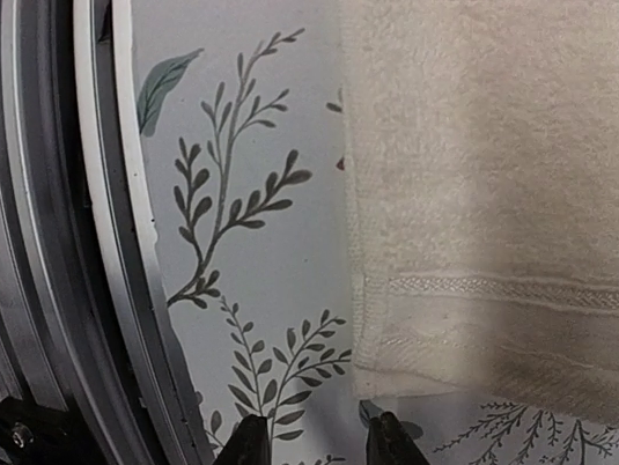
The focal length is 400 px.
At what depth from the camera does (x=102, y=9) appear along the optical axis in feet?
0.366

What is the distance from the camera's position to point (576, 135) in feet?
0.280

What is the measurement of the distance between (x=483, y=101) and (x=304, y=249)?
59 millimetres

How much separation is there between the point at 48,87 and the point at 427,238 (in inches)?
5.24

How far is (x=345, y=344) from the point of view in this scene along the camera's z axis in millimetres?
108

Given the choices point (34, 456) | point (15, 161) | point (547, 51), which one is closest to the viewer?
point (547, 51)

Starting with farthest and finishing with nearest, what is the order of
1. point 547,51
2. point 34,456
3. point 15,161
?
point 34,456 → point 15,161 → point 547,51

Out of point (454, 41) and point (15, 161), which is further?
point (15, 161)

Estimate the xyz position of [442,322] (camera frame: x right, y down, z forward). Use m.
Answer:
(0.037, 0.025, 0.103)

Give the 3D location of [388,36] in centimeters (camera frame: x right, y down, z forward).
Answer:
(1.9, -4.8, 8.6)

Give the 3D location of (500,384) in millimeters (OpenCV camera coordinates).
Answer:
(59, 47, 106)

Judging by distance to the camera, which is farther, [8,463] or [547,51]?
[8,463]

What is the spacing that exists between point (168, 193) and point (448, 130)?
7.6 centimetres

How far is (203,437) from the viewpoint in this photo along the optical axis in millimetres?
127

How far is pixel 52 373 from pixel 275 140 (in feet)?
0.425

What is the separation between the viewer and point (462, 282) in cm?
9.9

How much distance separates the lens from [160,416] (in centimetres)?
14.9

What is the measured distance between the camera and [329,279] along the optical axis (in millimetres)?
104

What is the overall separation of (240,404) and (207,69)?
10.1 centimetres

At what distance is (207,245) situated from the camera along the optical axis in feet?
0.349

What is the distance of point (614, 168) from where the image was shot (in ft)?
0.280

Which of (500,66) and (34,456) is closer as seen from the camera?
(500,66)

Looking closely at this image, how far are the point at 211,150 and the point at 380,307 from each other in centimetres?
6.1
